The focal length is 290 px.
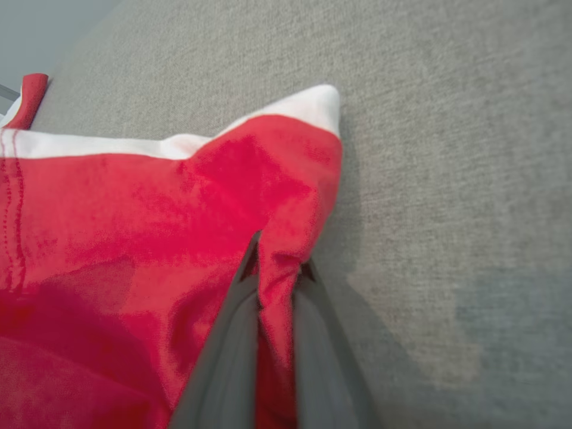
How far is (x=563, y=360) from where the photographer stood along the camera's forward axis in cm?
6.9

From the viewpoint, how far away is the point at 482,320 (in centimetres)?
7.7

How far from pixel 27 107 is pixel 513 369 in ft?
1.396

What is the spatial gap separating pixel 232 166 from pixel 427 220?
0.062 meters

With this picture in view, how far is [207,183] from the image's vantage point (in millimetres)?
106

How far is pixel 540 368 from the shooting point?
0.232ft

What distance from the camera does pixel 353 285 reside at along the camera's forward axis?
9.3cm

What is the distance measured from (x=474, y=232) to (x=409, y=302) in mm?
26

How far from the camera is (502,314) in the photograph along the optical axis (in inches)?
2.97

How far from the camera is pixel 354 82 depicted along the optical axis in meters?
0.106

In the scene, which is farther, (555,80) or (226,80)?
(226,80)

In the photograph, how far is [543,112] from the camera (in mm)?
79

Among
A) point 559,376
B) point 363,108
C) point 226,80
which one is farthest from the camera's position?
point 226,80

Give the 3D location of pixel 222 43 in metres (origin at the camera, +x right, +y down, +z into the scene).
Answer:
(-0.033, -0.089, 0.149)

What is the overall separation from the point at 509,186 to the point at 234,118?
103mm

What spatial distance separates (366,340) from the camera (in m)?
0.089

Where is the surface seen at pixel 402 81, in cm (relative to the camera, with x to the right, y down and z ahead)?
(3.8, -4.4, 9.8)

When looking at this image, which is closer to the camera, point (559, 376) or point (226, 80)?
point (559, 376)

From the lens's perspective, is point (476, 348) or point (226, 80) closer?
point (476, 348)

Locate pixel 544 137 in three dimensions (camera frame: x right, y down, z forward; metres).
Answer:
(0.066, -0.020, 0.077)

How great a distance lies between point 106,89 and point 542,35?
244mm

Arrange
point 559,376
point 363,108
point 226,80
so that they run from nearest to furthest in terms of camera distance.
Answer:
1. point 559,376
2. point 363,108
3. point 226,80

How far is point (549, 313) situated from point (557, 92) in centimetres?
5.6
